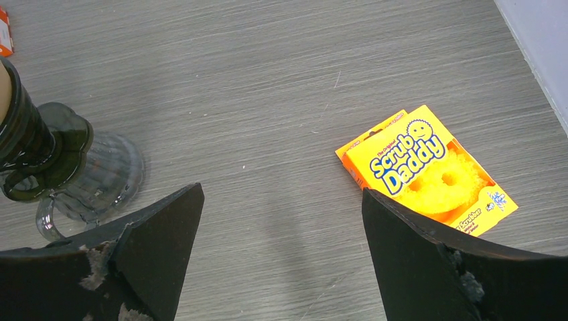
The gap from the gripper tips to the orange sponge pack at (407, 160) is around 19.0 centimetres.
